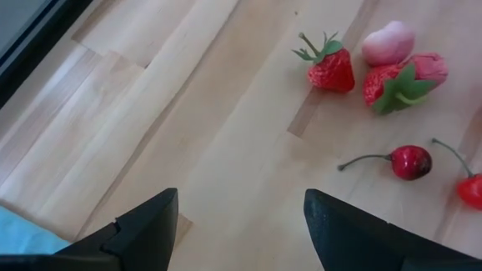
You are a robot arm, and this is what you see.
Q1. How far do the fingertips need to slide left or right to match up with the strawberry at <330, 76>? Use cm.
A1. To be in line with the strawberry at <330, 76>, the fingertips should slide 7.0 centimetres to the right.

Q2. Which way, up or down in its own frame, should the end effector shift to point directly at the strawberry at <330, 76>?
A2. To aim directly at the strawberry at <330, 76>, the end effector must shift, in its own frame, up.

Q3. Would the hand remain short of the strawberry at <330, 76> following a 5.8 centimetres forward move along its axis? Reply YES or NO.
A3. YES.

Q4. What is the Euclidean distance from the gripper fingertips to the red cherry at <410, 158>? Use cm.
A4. Distance from the fingertips to the red cherry at <410, 158>: 13.1 centimetres.

